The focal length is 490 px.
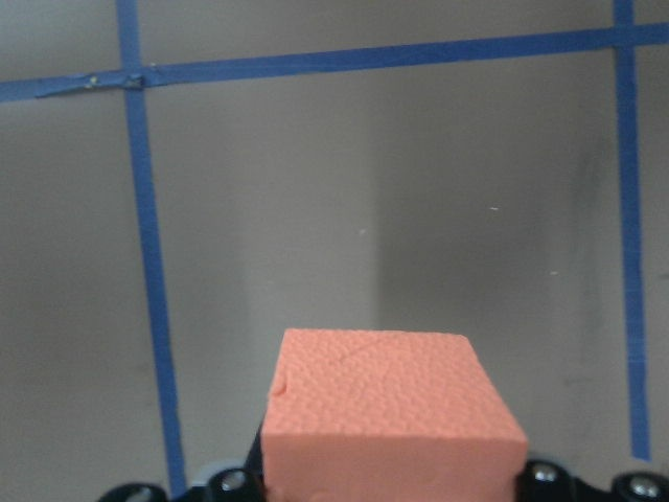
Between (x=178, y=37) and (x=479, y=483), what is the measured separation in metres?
0.232

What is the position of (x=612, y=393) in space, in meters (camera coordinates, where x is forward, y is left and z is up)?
(0.250, -0.142, -0.073)

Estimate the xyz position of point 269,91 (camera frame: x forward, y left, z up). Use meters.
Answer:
(0.239, 0.033, 0.080)

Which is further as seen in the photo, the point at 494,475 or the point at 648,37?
the point at 648,37

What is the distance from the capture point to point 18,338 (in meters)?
0.253

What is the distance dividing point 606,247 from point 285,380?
19.4cm

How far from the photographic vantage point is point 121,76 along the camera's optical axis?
9.46 inches

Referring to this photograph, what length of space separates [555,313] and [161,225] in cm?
20.5

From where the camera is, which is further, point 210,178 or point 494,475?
point 210,178

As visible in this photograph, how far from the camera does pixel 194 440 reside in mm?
256

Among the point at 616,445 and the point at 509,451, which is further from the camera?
the point at 616,445

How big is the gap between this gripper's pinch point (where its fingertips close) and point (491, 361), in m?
0.112

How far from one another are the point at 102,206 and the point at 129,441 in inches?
4.90

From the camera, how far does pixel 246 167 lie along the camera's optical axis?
24.3 centimetres

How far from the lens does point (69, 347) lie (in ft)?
0.830

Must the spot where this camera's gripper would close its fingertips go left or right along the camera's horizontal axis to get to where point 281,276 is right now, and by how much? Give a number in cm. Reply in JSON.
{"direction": "left", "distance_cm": 4.0}

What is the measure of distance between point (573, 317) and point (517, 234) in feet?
0.168

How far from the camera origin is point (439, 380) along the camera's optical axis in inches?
4.85

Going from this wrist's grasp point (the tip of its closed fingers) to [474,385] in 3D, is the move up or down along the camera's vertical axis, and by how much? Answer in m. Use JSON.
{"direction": "up", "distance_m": 0.025}

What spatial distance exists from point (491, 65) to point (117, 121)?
187 millimetres

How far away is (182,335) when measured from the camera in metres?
0.251

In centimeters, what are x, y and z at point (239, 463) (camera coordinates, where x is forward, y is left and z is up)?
(25.6, 5.1, -11.1)

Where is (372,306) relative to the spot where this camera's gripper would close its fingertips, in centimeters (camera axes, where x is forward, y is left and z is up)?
(8.7, -0.6, 3.0)

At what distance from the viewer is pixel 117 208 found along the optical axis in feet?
0.807

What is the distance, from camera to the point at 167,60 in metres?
0.239
